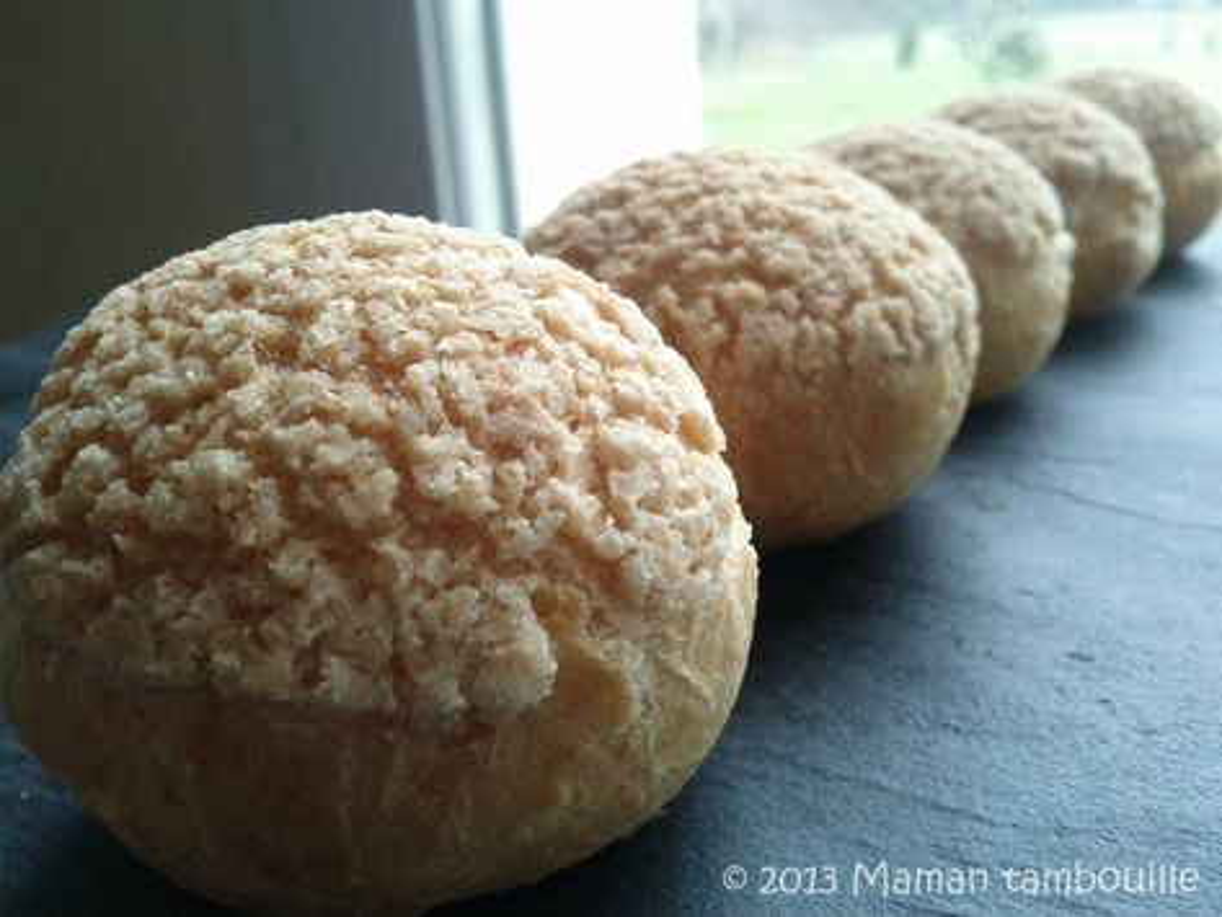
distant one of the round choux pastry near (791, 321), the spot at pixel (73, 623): The round choux pastry near (791, 321)
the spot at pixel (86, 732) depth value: 194 millimetres
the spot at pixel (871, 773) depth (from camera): 221 millimetres
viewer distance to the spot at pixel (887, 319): 247 millimetres
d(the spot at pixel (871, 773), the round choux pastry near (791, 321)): 54 millimetres
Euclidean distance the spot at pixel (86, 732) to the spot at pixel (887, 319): 106 millimetres
